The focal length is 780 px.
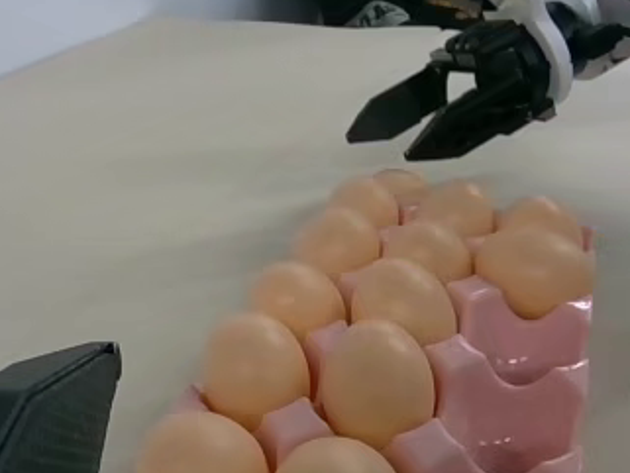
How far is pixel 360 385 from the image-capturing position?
0.250m

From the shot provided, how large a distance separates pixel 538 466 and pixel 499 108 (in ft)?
0.796

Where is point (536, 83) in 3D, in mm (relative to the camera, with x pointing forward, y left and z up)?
(411, -115, 79)

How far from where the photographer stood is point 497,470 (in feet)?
0.782

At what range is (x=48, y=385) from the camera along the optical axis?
0.262ft

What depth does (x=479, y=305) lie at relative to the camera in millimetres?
290

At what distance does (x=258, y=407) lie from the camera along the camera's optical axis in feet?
0.833

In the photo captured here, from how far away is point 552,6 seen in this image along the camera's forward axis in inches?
16.61

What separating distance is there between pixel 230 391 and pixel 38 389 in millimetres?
183

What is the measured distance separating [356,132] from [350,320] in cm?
20.8

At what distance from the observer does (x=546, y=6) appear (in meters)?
0.418

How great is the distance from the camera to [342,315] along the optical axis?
0.299 metres

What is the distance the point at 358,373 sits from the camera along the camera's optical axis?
9.94 inches

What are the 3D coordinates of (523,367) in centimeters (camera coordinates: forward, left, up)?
(27.8, -7.6, -4.8)

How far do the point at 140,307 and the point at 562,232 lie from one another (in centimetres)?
20.1

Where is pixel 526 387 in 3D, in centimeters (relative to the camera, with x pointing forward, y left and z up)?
(25.9, -7.2, -5.2)

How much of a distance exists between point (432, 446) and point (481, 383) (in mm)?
39

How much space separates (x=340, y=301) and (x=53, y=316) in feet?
0.505
